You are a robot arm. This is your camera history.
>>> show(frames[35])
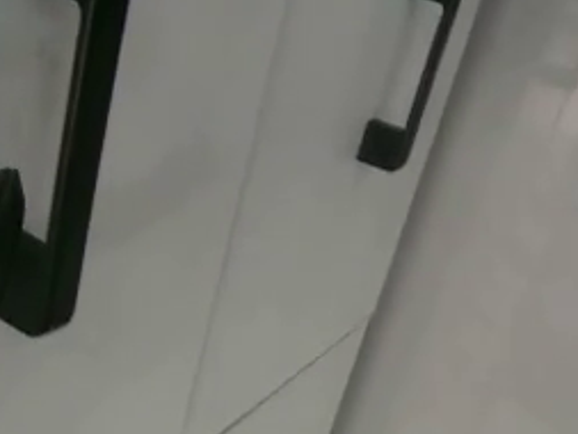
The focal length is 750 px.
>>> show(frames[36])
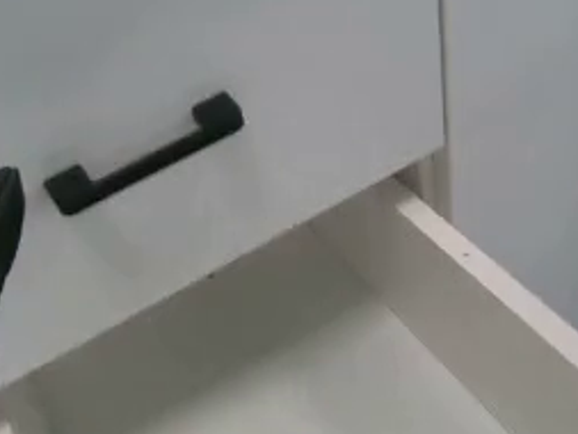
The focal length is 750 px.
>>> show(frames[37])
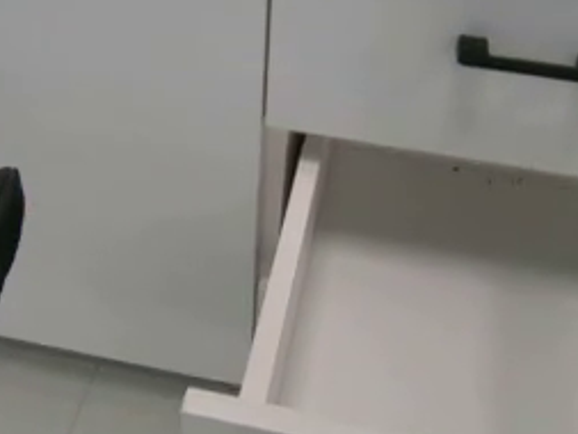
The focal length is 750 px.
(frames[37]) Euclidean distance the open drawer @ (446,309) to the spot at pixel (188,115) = 30.8 cm.
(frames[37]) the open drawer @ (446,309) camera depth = 72.3 cm.
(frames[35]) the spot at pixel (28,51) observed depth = 17.8 cm.
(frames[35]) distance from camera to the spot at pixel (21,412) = 23.2 cm.
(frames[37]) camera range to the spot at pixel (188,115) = 62.9 cm.
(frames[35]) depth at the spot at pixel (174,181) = 25.7 cm.
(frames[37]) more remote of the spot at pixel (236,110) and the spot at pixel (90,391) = The spot at pixel (90,391).
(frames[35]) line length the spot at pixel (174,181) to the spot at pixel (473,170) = 34.4 cm.
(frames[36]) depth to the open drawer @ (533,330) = 44.5 cm.
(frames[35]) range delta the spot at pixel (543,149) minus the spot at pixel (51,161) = 32.8 cm.
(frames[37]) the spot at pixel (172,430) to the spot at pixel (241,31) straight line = 61.1 cm.
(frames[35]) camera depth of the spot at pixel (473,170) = 55.4 cm.
